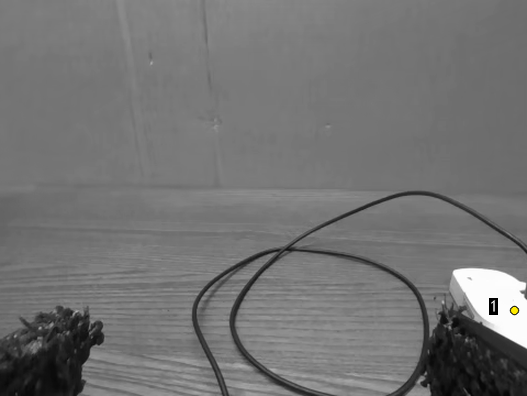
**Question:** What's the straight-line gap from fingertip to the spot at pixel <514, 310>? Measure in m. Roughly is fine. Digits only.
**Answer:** 0.28

